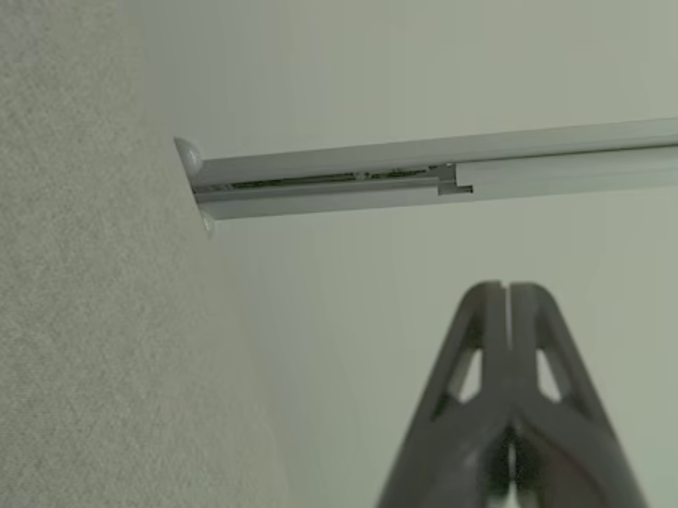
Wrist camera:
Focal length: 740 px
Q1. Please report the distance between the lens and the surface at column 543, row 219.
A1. 0.734m

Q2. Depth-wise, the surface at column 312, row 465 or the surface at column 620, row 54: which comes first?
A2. the surface at column 620, row 54

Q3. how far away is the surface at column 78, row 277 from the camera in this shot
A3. 0.300m

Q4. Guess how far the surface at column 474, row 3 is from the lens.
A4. 0.654m

